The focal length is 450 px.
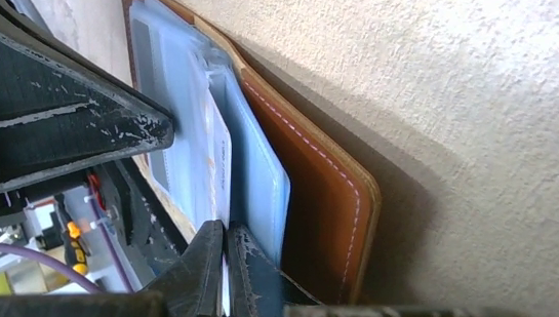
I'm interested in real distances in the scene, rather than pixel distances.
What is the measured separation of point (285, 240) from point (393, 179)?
0.145 ft

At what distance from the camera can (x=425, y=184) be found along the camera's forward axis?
99mm

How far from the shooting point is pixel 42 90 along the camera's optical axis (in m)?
0.158

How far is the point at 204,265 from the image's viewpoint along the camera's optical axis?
0.099m

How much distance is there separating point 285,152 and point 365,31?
0.040 metres

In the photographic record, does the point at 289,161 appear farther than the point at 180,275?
Yes

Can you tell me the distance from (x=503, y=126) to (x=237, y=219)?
0.082 m

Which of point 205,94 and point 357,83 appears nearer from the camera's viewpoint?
point 357,83

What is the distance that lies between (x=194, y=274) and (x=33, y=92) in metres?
0.109

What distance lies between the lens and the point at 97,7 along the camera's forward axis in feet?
0.833

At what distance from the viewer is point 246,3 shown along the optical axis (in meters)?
0.130

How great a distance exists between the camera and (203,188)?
0.174 m

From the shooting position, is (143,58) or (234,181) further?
(143,58)

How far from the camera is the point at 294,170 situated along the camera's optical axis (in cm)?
12.1

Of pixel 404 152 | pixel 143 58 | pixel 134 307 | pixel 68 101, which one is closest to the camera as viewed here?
pixel 134 307

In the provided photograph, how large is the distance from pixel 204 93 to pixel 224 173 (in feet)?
0.087

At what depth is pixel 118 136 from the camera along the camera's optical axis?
0.172 meters

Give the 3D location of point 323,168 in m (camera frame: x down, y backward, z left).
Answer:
(0.002, -0.109, -0.010)

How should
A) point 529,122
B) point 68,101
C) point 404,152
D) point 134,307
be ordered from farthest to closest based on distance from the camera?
1. point 68,101
2. point 404,152
3. point 529,122
4. point 134,307

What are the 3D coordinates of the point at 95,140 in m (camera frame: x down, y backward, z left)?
(-0.007, -0.170, 0.073)

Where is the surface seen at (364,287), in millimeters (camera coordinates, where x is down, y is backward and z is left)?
(37, -130, -24)

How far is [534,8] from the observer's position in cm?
7.0

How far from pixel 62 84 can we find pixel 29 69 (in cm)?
1.2
